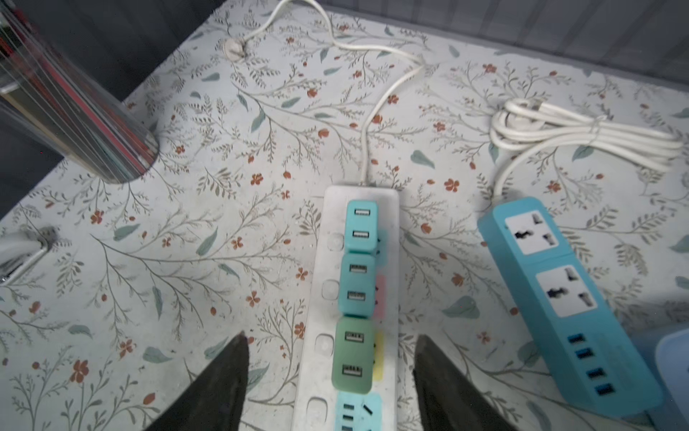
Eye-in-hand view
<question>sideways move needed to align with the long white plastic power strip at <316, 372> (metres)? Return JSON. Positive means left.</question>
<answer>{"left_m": 0.010}</answer>
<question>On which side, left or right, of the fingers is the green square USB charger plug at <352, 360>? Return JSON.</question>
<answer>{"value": "right"}</answer>
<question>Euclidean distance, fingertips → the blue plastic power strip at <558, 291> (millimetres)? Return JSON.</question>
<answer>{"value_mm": 217}</answer>
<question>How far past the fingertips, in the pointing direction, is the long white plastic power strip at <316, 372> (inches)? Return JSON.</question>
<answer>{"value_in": 2.2}</answer>
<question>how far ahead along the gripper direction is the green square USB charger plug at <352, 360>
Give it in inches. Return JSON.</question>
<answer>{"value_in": 1.4}</answer>
